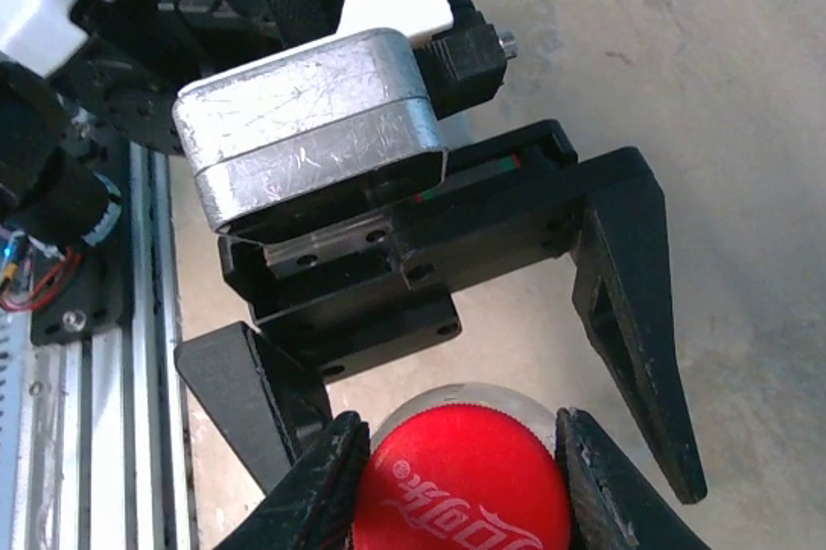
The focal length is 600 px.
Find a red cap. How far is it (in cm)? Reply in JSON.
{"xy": [461, 524], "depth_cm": 7.9}
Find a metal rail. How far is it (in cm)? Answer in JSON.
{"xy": [82, 520], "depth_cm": 36.2}
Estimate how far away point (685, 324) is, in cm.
36.5
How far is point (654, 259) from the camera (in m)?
0.133
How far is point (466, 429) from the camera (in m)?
0.085
